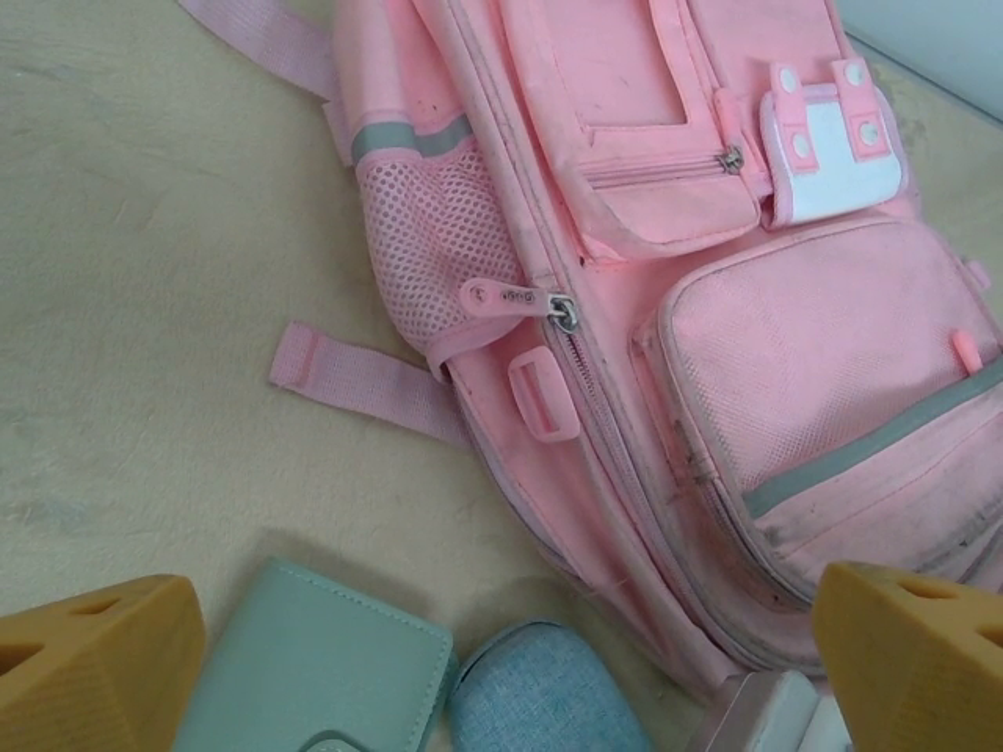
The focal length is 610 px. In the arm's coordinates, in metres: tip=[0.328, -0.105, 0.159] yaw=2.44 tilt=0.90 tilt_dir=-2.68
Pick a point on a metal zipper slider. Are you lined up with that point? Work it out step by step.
Metal zipper slider: at (486, 298)
Spot straight below the gripper: (325, 590)
Offset right in the image ≈ 0.033 m
Offset up in the image ≈ 0.092 m
Image right, in the arm's axes = (cos(yaw), sin(yaw)) = (cos(2.44), sin(2.44)) = (-0.764, 0.645)
Image up, in the arm's axes = (-sin(yaw), cos(yaw)) = (-0.645, -0.764)
Move = offset right × image right + offset up × image up = 0.033 × (-0.764, 0.645) + 0.092 × (-0.645, -0.764) = (-0.085, -0.049) m
New position = tip + move = (0.328, -0.105) + (-0.085, -0.049) = (0.243, -0.154) m
Distance to move = √((-0.085)² + (-0.049)²) = 0.098 m
Lined up (within 0.02 m)? 0.098 ≥ 0.02, so no
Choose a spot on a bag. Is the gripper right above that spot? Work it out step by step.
Bag: at (691, 320)
Spot straight below the gripper: (325, 590)
Offset right in the image ≈ 0.119 m
Offset up in the image ≈ 0.101 m
Image right, in the arm's axes = (cos(yaw), sin(yaw)) = (cos(2.44), sin(2.44)) = (-0.764, 0.645)
Image up, in the arm's axes = (-sin(yaw), cos(yaw)) = (-0.645, -0.764)
Move = offset right × image right + offset up × image up = 0.119 × (-0.764, 0.645) + 0.101 × (-0.645, -0.764) = (-0.156, 0.000) m
New position = tip + move = (0.328, -0.105) + (-0.156, 0.000) = (0.172, -0.105) m
Distance to move = √((-0.156)² + 0.000²) = 0.156 m
Lined up (within 0.02 m)? 0.156 ≥ 0.02, so no
